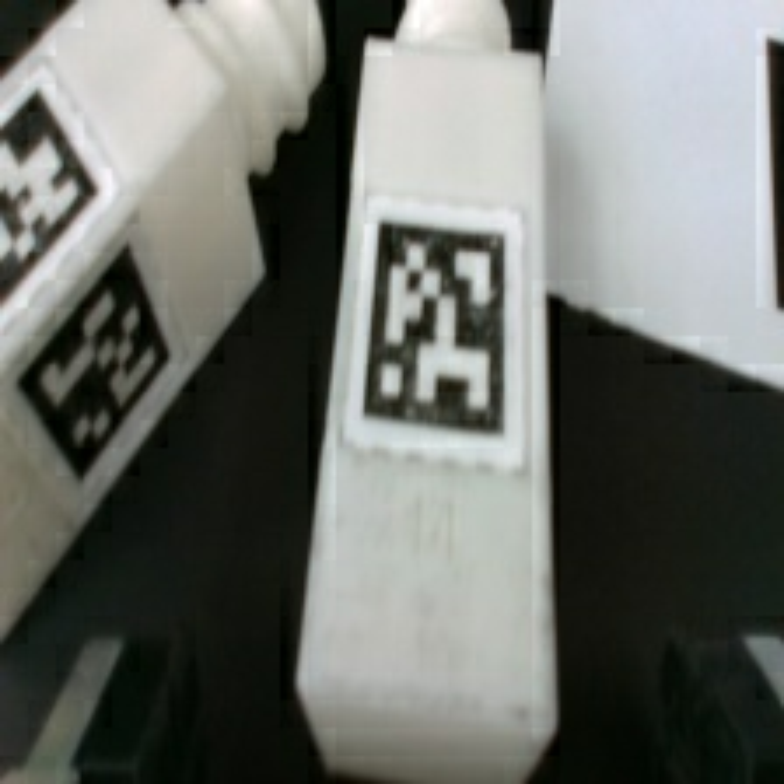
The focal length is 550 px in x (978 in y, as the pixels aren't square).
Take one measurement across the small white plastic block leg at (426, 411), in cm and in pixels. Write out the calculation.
Real size ≈ 2.9 cm
Edges: (330, 411), (544, 411)
Size in pixels = 544 − 330 = 214 px
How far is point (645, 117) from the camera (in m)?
0.133
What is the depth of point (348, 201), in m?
0.127
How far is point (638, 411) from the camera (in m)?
0.110
